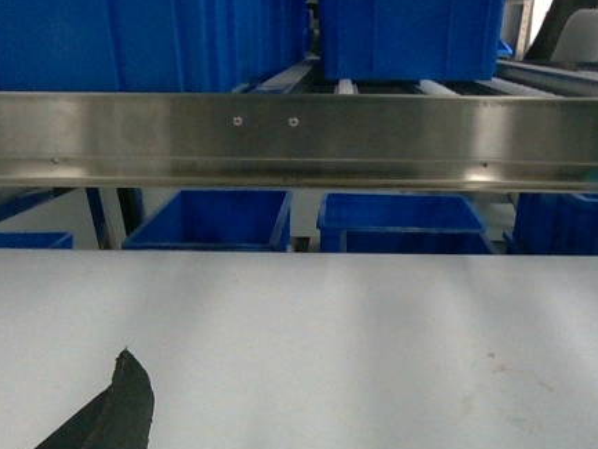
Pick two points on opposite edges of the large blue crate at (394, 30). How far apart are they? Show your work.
Physical size ≈ 30.8 cm
Edges: (321, 30), (499, 30)
Apparent size = 499 − 321 = 178 px
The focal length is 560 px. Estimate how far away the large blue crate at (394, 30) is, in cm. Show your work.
Distance from the camera = focal length × physical size ÷ apparent size = 560 × 30.8 ÷ 178 = 96.9 cm
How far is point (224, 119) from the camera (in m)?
0.565
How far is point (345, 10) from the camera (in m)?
0.959
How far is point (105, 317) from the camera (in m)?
0.538
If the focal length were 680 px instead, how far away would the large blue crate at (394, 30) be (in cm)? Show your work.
Distance from the camera = focal length × physical size ÷ apparent size = 680 × 30.8 ÷ 178 = 117.7 cm
